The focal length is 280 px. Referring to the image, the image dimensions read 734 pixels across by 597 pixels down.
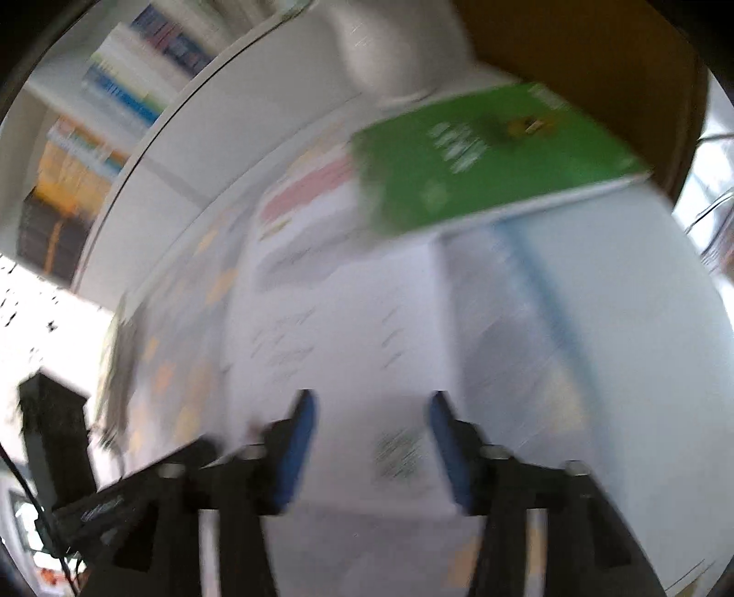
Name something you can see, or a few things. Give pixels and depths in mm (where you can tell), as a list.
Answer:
- bookshelf (91,151)
- green book (482,155): 173 mm
- booklet (349,330): 175 mm

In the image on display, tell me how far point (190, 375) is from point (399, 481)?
0.236 m

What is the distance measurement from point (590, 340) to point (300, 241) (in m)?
0.222

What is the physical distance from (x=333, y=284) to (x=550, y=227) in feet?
0.485

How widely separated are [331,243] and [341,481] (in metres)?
0.165

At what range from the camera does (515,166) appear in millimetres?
158

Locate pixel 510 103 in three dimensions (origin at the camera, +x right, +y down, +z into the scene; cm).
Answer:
(13.0, -19.9, 18.0)

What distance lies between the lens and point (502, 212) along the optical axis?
0.155 metres

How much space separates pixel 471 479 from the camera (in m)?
0.071

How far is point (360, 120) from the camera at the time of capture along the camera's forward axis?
0.920 ft

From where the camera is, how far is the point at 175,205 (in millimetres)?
417

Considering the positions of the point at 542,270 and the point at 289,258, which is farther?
the point at 289,258

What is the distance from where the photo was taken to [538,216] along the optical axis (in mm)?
146

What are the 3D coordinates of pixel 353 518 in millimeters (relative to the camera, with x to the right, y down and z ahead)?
(-9, 112, 132)

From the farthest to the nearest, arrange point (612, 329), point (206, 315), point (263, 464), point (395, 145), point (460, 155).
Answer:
1. point (206, 315)
2. point (395, 145)
3. point (460, 155)
4. point (612, 329)
5. point (263, 464)

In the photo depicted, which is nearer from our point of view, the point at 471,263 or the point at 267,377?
the point at 471,263

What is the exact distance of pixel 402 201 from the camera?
19.1 cm

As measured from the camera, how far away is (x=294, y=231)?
0.242 metres
